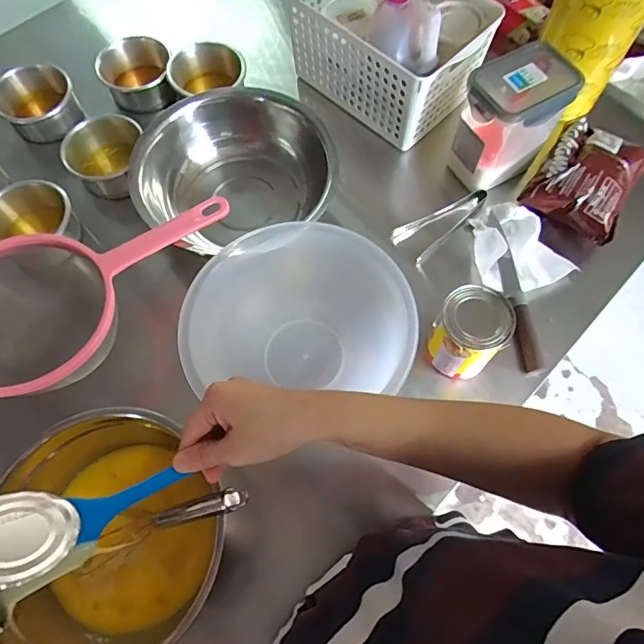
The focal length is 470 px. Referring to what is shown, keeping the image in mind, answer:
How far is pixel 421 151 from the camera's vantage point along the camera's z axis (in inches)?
29.82

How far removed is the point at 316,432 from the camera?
1.108ft

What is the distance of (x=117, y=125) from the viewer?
2.123 feet

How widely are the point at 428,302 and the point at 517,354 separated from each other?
132mm

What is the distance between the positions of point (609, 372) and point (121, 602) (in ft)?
4.524

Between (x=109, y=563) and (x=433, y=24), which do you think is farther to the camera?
(x=433, y=24)

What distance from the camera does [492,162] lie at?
0.614 meters

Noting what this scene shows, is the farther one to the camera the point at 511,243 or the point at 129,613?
the point at 511,243

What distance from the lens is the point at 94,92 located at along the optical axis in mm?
818

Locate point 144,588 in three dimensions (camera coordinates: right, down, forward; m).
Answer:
(-0.171, 0.257, 0.450)

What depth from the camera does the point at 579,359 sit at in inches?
52.97

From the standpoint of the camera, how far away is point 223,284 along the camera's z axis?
0.523 metres

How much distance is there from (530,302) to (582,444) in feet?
0.956

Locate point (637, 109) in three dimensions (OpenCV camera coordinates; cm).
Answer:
(53.3, -35.8, 78.7)

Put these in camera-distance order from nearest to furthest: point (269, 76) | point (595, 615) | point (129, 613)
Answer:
point (595, 615) < point (129, 613) < point (269, 76)

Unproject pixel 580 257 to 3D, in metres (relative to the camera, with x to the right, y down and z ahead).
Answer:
(0.358, -0.089, 0.646)

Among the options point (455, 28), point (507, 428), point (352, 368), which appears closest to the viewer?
point (507, 428)

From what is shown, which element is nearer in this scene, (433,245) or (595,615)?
(595,615)

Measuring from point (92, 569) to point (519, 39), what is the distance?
965mm

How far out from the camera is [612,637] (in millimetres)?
182

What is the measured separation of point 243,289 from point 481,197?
1.190 feet

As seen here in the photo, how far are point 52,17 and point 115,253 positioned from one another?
0.526 meters

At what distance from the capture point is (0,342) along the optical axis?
543mm
